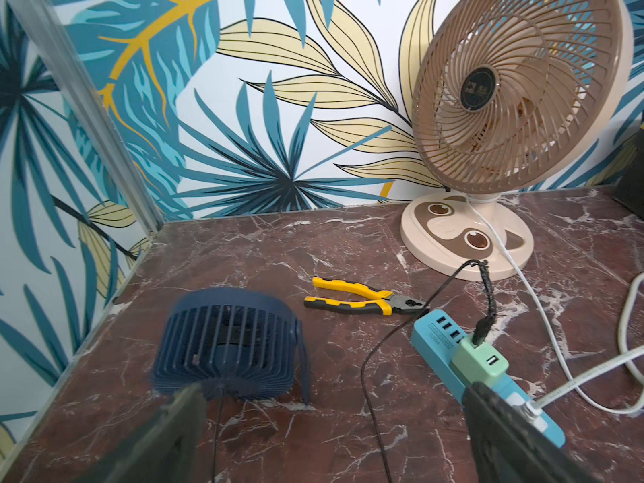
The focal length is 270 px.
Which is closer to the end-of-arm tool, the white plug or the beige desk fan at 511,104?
the white plug
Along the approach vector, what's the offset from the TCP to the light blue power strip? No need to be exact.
approximately 18 centimetres
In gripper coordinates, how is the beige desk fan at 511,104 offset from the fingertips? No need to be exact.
right by 21 centimetres; up by 8 centimetres; forward by 28 centimetres
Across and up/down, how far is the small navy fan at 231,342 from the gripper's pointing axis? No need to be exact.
left by 9 centimetres; down by 9 centimetres
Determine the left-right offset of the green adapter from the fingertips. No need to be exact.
right by 14 centimetres
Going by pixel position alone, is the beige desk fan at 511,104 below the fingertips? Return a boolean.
false
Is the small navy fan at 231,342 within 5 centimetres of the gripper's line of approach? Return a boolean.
false
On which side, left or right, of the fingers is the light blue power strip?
right
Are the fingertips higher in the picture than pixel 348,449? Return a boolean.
true
